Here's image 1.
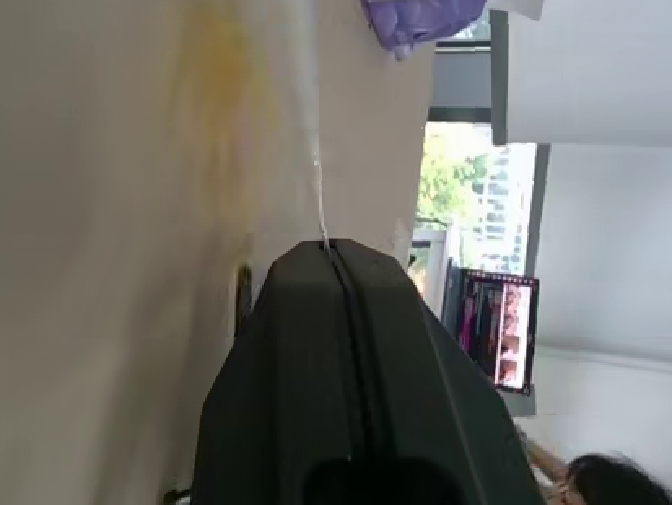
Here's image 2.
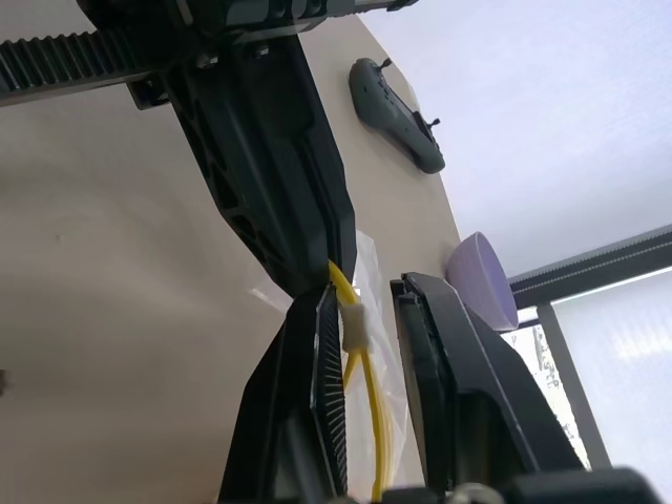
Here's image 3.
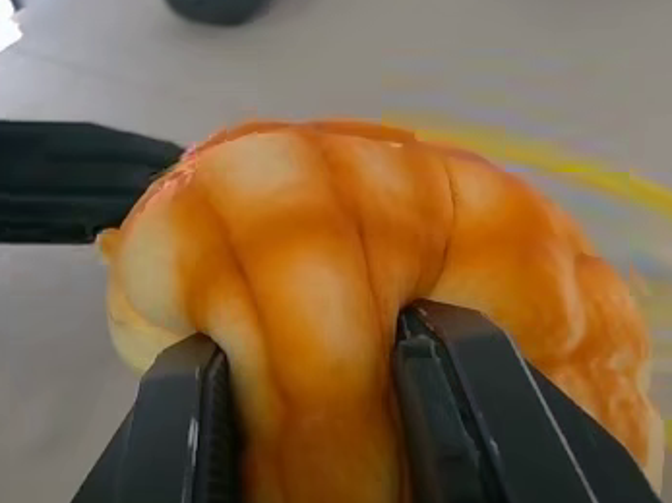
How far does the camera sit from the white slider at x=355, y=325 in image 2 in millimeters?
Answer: 98
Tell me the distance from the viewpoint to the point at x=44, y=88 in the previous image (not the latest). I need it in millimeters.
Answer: 83
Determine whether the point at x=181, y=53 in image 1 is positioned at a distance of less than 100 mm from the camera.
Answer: No.
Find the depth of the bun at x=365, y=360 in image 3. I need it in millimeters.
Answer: 79
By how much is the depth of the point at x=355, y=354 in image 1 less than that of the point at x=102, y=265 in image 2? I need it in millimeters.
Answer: 71
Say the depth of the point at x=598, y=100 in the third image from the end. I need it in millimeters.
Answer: 1204
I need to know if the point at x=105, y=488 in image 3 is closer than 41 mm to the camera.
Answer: No.
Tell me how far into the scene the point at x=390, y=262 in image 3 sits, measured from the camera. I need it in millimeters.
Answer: 89
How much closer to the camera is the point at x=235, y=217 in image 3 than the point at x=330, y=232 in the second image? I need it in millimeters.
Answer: 25
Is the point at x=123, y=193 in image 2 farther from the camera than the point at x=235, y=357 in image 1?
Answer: Yes.
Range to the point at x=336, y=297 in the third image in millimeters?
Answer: 81
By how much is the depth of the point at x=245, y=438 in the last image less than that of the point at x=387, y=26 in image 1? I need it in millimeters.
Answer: 390
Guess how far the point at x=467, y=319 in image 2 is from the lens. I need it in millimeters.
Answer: 70
